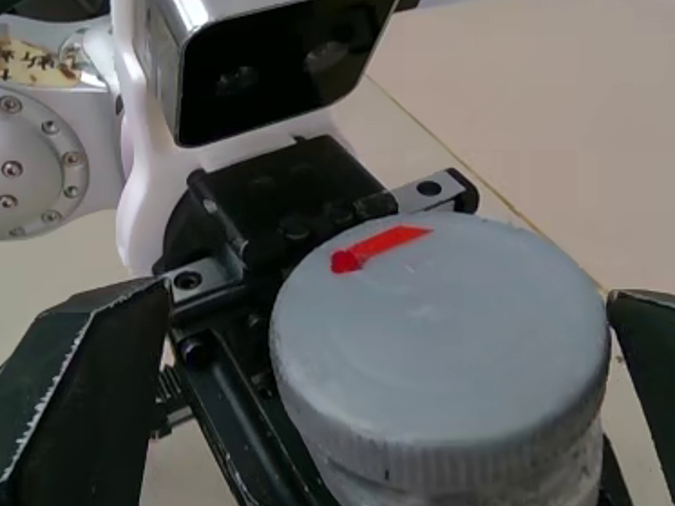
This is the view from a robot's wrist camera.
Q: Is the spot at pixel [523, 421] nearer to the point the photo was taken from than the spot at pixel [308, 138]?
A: Yes
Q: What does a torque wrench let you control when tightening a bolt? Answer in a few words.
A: How tightly it is turned
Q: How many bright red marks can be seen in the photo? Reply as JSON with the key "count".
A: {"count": 1}
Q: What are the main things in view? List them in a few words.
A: Lidded jar, white and black robot arm, dark gripper jaws
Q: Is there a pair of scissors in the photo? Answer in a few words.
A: No, there isn't.
